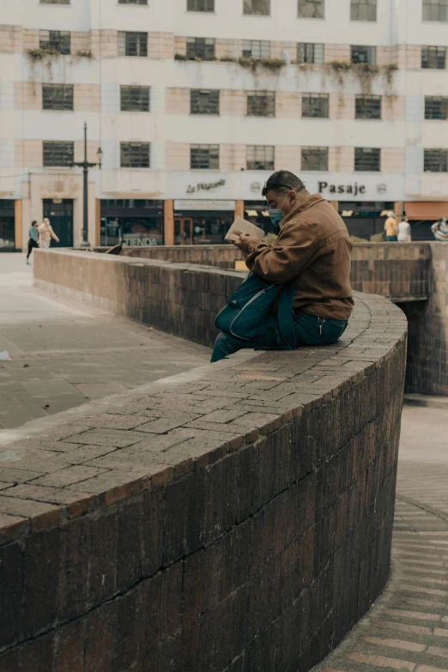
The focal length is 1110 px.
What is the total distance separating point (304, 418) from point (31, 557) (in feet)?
6.35

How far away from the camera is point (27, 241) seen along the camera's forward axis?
51.1m

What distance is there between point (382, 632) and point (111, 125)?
159 ft

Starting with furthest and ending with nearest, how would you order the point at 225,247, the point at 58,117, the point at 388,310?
the point at 58,117, the point at 225,247, the point at 388,310

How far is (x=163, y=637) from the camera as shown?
10.5ft

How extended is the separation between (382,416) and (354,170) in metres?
50.9

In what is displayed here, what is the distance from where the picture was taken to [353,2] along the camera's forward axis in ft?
184

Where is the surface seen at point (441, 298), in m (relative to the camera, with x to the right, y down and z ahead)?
(7.27, -1.26, 37.16)

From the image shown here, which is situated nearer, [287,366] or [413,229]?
[287,366]

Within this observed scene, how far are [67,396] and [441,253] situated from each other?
3006 cm

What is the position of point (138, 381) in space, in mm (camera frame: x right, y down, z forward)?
(-669, 356, 8711)

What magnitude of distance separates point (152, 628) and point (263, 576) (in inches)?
36.9

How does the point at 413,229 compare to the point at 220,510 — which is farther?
the point at 413,229

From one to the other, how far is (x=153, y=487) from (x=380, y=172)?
178 ft

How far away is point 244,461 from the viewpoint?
145 inches

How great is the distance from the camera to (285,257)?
6.30 m

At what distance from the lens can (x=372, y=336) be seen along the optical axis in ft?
22.6

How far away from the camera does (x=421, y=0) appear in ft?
183

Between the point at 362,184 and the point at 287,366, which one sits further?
the point at 362,184

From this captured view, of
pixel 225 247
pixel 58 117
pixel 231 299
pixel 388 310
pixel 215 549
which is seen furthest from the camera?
pixel 58 117

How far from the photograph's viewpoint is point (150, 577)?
121 inches

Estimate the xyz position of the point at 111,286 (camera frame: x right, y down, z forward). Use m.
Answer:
(-1.56, -0.69, 15.34)

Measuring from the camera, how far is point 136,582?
3010 mm
